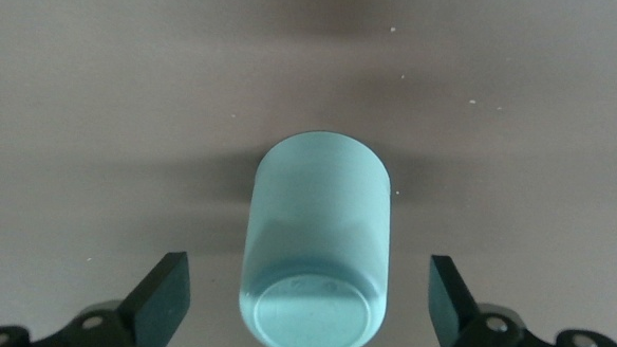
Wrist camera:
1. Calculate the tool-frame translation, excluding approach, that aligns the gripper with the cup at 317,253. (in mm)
Right 3mm, then up 14mm
